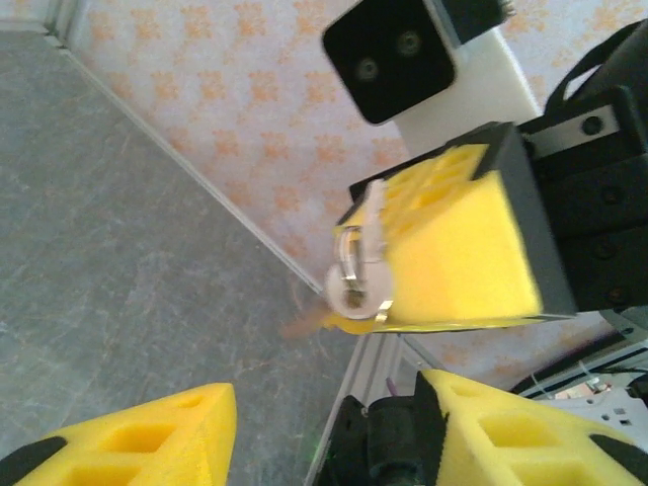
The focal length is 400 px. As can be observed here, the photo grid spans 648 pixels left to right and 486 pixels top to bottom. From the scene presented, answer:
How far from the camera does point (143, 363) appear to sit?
0.411 metres

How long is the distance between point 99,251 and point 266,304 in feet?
0.743

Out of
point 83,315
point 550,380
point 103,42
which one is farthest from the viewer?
point 103,42

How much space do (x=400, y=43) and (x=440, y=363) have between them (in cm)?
70.1

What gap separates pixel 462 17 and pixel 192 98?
0.627 meters

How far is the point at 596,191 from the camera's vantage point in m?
0.123

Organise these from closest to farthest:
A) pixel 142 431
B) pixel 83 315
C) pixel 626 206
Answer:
1. pixel 142 431
2. pixel 626 206
3. pixel 83 315

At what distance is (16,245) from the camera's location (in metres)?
0.402

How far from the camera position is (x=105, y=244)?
1.531 feet

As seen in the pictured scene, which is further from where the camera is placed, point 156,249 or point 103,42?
point 103,42

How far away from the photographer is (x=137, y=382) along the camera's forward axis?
397 millimetres

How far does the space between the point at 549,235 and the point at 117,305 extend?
43.4 centimetres

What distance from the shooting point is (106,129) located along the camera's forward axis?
581 millimetres

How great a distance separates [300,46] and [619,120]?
0.540m

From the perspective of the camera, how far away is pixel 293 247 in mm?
747

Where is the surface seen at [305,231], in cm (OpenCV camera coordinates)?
(-2.5, -2.3, 72.3)

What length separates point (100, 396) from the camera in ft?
1.209

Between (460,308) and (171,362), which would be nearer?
(460,308)

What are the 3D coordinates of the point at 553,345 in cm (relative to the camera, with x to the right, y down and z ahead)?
(39.0, 16.9, 65.7)

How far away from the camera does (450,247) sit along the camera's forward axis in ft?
0.281

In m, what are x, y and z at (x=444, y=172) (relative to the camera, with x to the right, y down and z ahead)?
(0.035, -0.020, 0.111)

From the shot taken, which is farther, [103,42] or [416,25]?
[103,42]

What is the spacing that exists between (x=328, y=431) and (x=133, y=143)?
1.636ft
